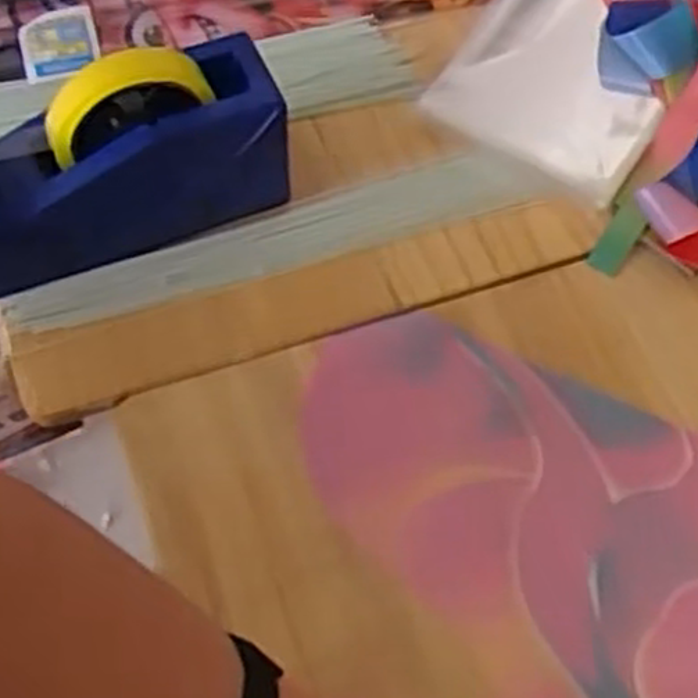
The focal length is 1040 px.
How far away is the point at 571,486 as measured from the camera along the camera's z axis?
598 mm

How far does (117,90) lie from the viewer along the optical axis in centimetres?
55.2

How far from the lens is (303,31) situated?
28.55 inches

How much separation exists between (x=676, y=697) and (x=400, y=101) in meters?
0.404

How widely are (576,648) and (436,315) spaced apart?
0.205 m

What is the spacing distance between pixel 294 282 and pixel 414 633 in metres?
0.219

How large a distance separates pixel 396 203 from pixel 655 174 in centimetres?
17.4

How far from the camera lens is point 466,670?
543 mm

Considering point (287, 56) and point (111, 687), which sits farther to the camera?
point (287, 56)

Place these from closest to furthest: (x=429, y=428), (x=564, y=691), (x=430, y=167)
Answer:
(x=564, y=691), (x=429, y=428), (x=430, y=167)

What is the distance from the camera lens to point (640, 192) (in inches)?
25.90

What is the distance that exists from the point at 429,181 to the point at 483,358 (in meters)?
0.135

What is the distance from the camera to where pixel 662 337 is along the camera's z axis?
658 mm

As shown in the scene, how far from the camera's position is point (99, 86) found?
543 millimetres

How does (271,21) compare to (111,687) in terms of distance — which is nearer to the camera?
(111,687)

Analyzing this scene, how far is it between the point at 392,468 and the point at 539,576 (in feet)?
0.324

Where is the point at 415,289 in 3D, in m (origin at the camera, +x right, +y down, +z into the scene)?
(0.041, -0.037, 0.648)

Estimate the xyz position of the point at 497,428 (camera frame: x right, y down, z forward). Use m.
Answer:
(0.086, 0.045, 0.606)

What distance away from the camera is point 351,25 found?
73.4 cm

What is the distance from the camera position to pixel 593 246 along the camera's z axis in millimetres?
665

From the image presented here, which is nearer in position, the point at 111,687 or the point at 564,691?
the point at 111,687

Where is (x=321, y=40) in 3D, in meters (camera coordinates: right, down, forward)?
(-0.019, -0.217, 0.725)

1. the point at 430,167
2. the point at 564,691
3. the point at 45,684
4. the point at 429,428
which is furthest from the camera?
the point at 430,167
